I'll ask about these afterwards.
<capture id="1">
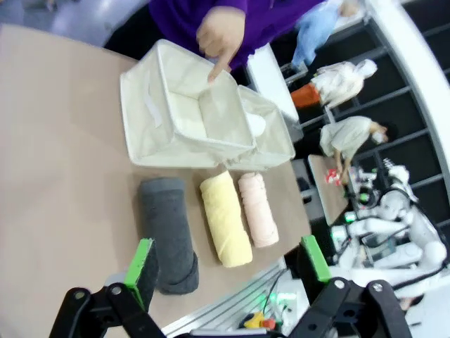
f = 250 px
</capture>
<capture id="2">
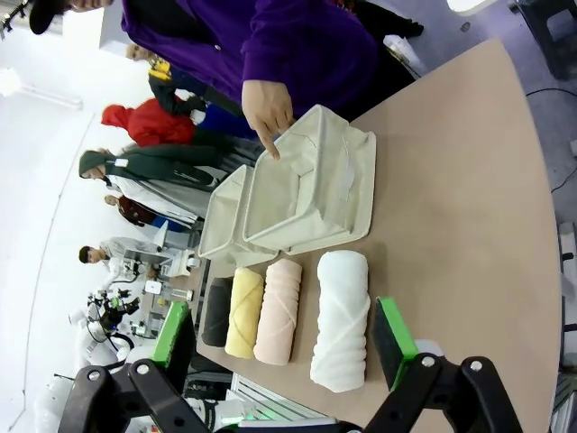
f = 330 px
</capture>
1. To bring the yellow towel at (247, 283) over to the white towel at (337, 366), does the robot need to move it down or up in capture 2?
down
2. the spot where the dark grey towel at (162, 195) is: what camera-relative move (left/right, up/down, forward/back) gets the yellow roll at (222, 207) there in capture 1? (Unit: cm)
10.0 left, then 3.9 up, then 14.6 back
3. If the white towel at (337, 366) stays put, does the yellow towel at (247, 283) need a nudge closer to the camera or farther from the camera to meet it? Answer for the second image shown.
closer
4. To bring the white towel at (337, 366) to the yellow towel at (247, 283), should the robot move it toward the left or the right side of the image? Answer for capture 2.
left
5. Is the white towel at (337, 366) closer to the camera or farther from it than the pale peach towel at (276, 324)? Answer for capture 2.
closer
